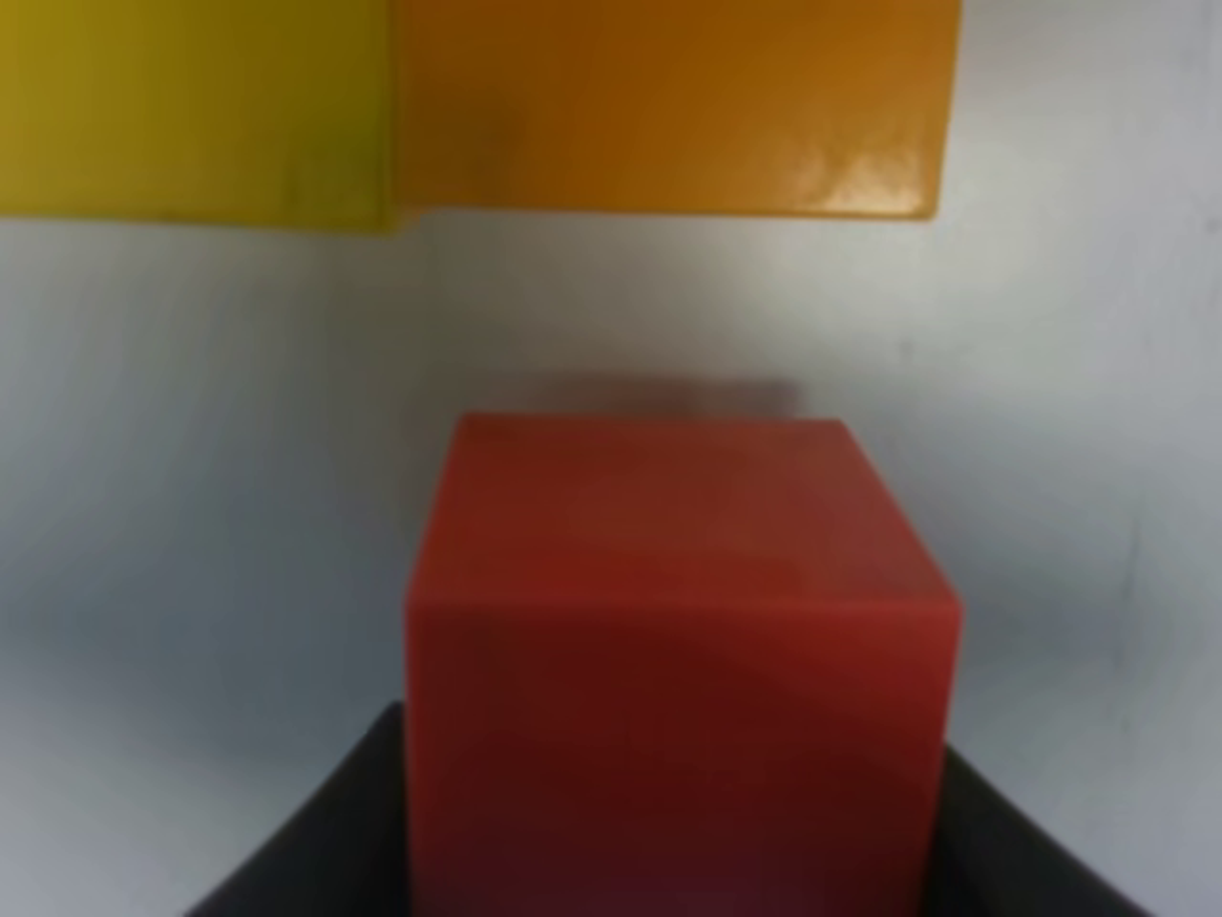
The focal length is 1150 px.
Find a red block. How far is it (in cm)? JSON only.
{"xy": [676, 631], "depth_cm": 7.7}
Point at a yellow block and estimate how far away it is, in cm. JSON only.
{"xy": [189, 104], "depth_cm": 8.1}
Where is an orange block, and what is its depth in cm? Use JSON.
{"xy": [669, 104], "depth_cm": 7.9}
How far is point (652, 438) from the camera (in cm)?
10.5
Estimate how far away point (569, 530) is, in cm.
8.6
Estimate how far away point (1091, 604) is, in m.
0.133
